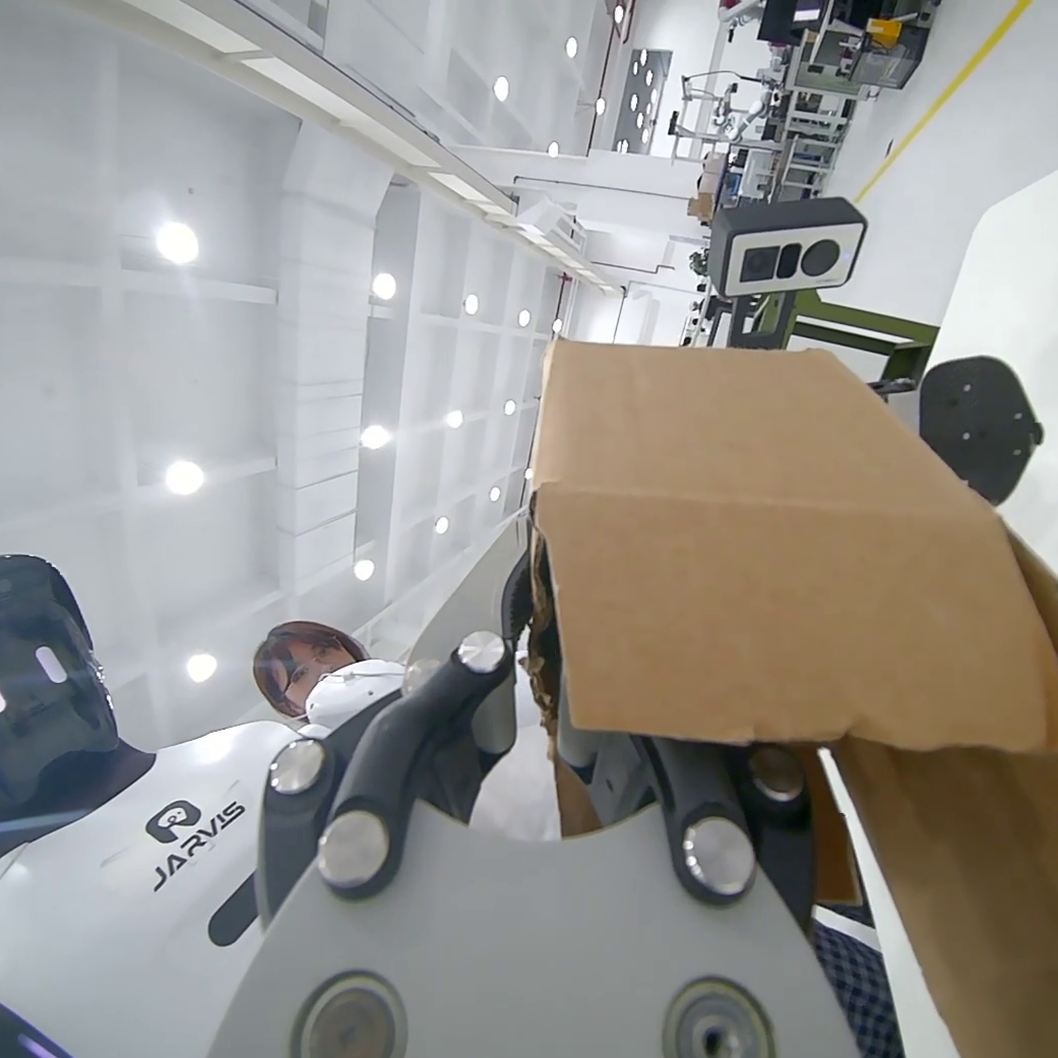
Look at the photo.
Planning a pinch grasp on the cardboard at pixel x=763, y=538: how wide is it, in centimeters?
7.6
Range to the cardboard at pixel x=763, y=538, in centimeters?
7.8
